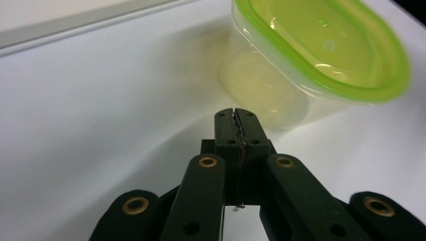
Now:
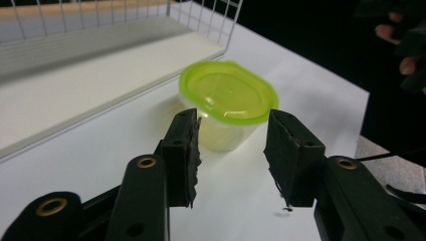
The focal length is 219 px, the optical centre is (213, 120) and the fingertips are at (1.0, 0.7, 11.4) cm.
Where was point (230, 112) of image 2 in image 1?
[320, 64]
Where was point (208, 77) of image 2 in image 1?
out of view
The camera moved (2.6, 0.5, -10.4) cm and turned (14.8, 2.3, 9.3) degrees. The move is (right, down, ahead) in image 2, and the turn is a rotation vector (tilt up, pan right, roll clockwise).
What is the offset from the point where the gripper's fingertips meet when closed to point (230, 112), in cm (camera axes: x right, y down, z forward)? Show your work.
Match in image 1: (320, 64)
Lens distortion: small
With the camera's turn undone = (320, 64) rotated by (-14.8, -2.3, -9.3) degrees = (300, 107)
Parallax in x = 300 - 230 = 70 px
Pixels from centre = 300 - 213 = 87 px
Depth = (focal length × move right - pixels from centre × move ahead) / parallax = (219 × 2.6 - 87 × (-10.4)) / 70 = (569.4 - (-904.8)) / 70 = 1474.2 / 70 = 21.1 cm
Right of the camera = (x - centre x) × depth / focal length = (230 - 213) × 21.1 / 219 = 1.6 cm
Down from the camera = (y - centre y) × depth / focal length = (112 - 120) × 21.1 / 219 = -0.8 cm
From the fingertips = (right, down, depth) - fingertips = (1.6, -0.8, 21.1) - (1.0, 0.7, 11.4) = (0.6, -1.5, 9.7) cm
Is that point where the fingertips would close? no
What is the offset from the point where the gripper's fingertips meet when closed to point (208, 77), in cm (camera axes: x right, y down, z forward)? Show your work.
Match in image 1: out of view, so can't triangulate
Depth ≈ 24.2 cm
Right of the camera = (x - centre x) × depth / focal length = (208 - 213) × 24.2 / 219 = -0.6 cm
Down from the camera = (y - centre y) × depth / focal length = (77 - 120) × 24.2 / 219 = -4.8 cm
From the fingertips = (right, down, depth) - fingertips = (-0.6, -4.8, 24.2) - (1.0, 0.7, 11.4) = (-1.6, -5.5, 12.8) cm
Is that point where the fingertips would close? no
